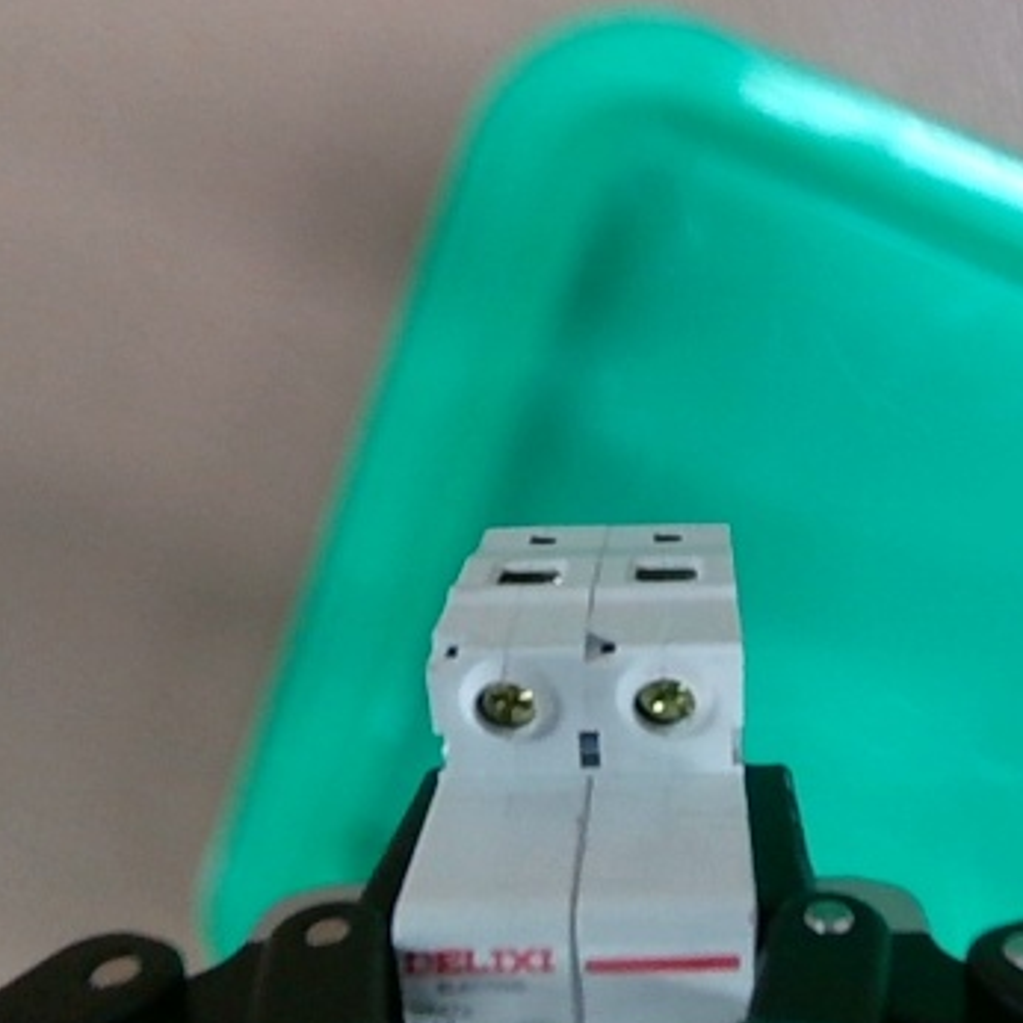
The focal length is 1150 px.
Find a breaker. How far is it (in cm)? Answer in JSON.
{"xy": [572, 923], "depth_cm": 11.0}
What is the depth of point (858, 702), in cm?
27.5
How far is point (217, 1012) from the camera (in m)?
0.110
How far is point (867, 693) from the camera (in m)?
0.274
